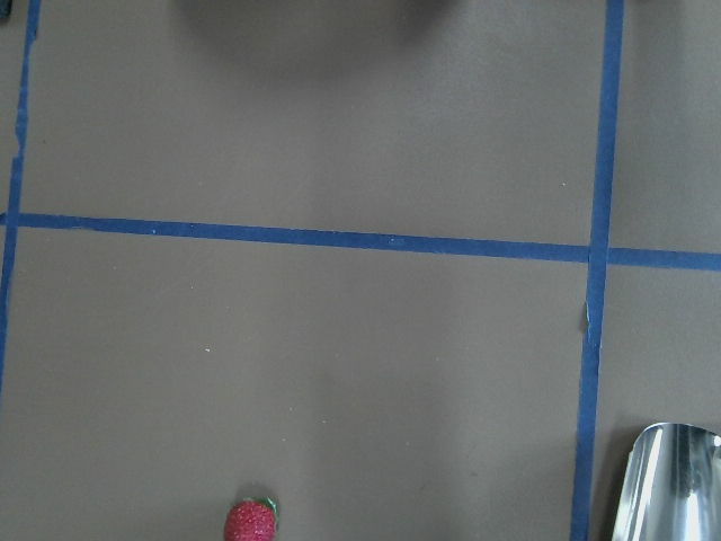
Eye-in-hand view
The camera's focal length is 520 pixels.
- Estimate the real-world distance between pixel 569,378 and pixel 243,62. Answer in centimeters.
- 29 centimeters.
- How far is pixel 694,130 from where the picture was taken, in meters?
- 0.31 meters.
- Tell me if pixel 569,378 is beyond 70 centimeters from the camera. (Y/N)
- N.
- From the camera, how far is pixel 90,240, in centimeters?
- 37 centimeters.
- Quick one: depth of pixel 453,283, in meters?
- 0.33 meters.
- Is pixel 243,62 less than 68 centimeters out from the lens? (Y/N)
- Y.
